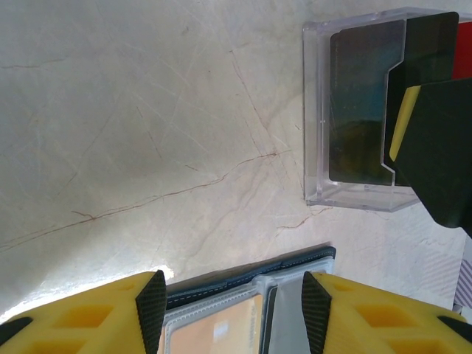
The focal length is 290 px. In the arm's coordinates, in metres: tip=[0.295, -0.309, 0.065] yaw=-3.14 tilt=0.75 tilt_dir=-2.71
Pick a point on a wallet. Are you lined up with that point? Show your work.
Wallet: pixel (243, 277)
Going straight down, the gripper lands at: (165, 245)
Gap right in the picture ~ 0.042 m
Gap up in the picture ~ -0.029 m
Picture right, in the arm's axes = (cos(yaw), sin(yaw)) = (cos(-3.14), sin(-3.14)) = (-1.000, -0.002)
Picture up, in the arm's axes = (-sin(yaw), cos(yaw)) = (0.002, -1.000)
Move = gap right * picture right + gap up * picture up = 0.042 * (-1.000, -0.002) + (-0.029) * (0.002, -1.000) = (-0.042, 0.029) m
Target = tip + move = (0.295, -0.309) + (-0.042, 0.029) = (0.253, -0.280) m
Distance to move = sqrt((-0.042)**2 + 0.029**2) = 0.051 m
Lined up (within 0.02 m)? 0.051 >= 0.02, so no
